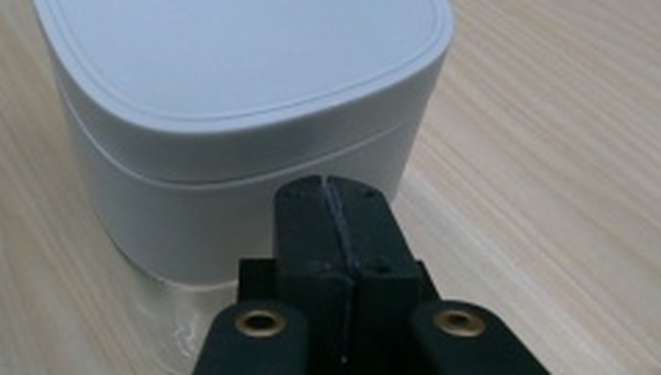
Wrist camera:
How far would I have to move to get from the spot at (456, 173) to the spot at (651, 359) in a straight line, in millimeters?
91 millimeters.
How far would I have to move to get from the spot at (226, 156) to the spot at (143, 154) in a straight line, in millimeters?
14 millimeters.
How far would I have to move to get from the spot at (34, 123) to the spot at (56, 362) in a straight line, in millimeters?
101 millimeters.
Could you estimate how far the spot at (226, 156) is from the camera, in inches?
3.9 inches.
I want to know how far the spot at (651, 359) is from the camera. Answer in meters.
0.209 meters.
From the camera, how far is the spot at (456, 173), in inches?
9.6 inches.
